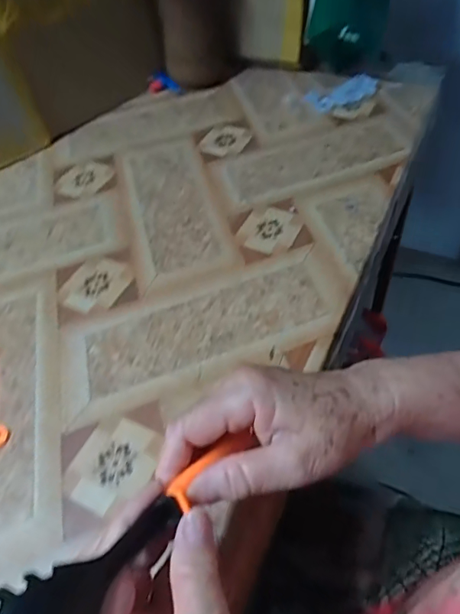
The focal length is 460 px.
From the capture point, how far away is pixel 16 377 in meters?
0.374

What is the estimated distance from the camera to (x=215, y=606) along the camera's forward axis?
7.56 inches

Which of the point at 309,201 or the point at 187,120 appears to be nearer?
the point at 309,201

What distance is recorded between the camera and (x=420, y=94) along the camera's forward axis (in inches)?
26.03

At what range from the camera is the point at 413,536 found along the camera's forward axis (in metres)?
0.396

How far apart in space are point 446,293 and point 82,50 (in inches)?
48.82

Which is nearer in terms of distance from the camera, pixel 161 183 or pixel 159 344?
pixel 159 344

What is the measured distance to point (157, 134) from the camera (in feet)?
2.048

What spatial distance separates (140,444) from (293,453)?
5.37 inches

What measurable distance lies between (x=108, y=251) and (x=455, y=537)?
414 millimetres

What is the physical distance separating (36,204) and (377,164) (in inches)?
15.36

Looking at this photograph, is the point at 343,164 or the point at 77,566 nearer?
the point at 77,566

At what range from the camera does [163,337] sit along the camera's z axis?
0.387 m

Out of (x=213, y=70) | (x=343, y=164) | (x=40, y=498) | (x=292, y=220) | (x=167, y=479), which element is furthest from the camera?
(x=213, y=70)

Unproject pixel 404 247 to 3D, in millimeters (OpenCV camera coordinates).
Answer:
(608, -206, 1591)

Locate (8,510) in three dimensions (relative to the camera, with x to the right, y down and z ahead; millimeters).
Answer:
(-144, 133, 303)

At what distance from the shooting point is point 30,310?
421 millimetres

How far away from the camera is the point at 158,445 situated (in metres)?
0.325

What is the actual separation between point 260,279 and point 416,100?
421mm

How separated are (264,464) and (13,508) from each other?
183 mm

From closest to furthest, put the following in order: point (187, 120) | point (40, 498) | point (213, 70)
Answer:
point (40, 498)
point (187, 120)
point (213, 70)

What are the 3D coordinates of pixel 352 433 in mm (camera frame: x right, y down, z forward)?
(66, 68, 245)

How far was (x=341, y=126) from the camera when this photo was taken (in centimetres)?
61.2
